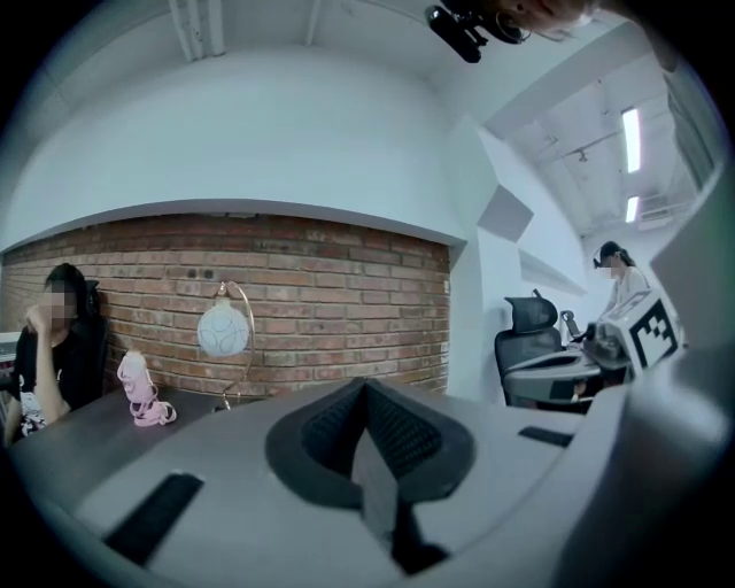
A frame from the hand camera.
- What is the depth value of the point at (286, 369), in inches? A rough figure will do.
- I'd estimate 22 inches.
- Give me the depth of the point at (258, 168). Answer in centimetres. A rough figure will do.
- I'd estimate 45 centimetres.
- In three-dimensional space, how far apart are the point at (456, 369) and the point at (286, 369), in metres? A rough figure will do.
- Looks like 0.77 metres.
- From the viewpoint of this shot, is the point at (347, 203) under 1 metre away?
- yep
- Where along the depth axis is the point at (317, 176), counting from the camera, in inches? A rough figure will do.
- It's roughly 20 inches from the lens.
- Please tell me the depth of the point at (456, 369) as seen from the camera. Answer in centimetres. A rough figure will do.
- Its depth is about 77 centimetres.
